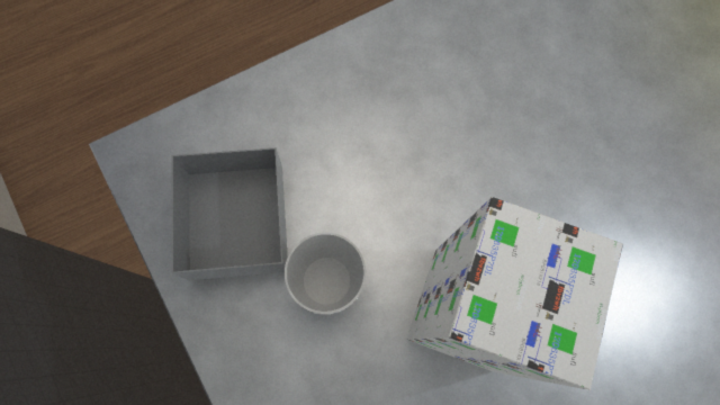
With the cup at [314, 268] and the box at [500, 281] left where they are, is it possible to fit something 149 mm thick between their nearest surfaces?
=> nope
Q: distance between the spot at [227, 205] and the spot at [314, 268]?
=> 139 mm
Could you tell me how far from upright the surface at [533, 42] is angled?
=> 90 deg
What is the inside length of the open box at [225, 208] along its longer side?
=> 136 mm
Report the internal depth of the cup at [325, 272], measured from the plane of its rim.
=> 81 mm
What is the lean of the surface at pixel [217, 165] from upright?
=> 0 deg
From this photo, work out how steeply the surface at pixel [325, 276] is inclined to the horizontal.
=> 0 deg
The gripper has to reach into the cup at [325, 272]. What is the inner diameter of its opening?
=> 84 mm
